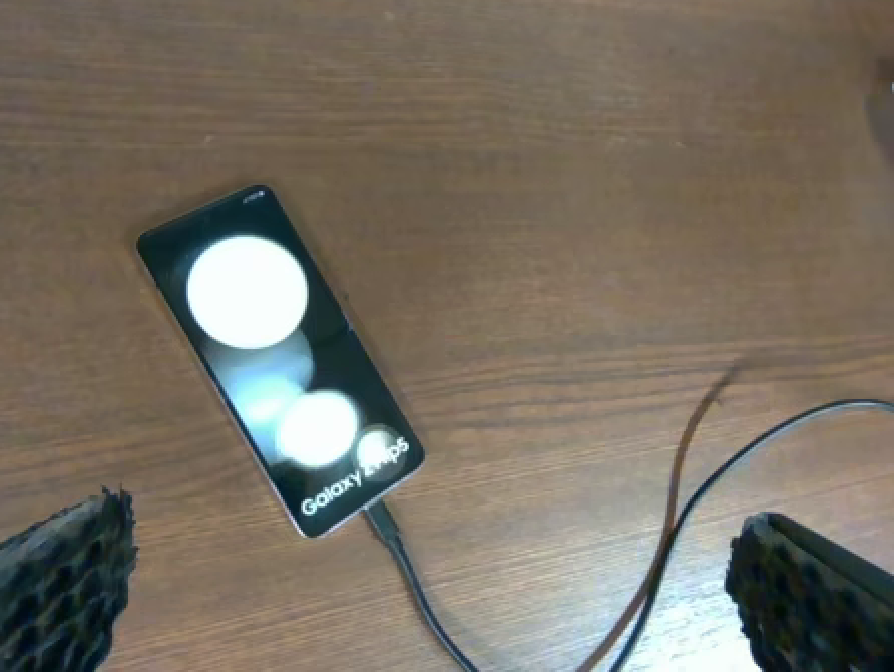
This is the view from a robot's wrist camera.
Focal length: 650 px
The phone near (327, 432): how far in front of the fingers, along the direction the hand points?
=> 186 mm
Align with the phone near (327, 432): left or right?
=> left
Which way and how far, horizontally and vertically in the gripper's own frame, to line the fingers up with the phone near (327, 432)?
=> 57 mm left and 118 mm down
